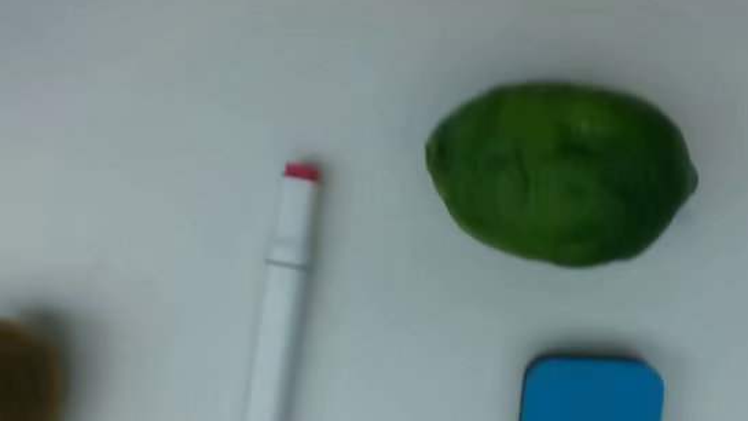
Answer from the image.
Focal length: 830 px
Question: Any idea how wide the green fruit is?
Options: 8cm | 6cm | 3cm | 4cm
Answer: 6cm

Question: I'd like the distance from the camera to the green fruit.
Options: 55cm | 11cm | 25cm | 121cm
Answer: 25cm

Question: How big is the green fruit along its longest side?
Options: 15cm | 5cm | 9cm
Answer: 9cm

